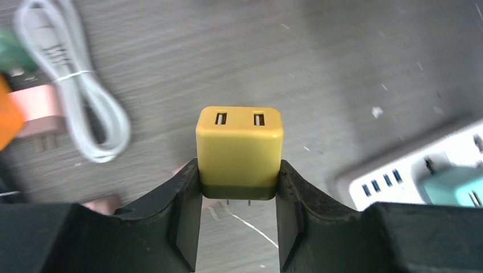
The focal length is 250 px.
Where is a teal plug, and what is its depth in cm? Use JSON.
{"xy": [17, 65], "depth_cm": 23.7}
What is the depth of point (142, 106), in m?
0.257
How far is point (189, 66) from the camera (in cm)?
25.8
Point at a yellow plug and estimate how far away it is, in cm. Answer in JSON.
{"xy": [238, 131], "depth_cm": 11.0}
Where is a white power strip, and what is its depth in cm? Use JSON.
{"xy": [381, 182], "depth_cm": 22.2}
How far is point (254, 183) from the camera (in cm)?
12.2
